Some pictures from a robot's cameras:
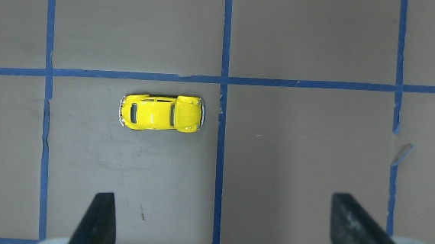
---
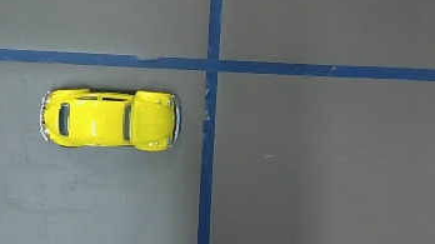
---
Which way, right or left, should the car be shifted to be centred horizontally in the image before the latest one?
right
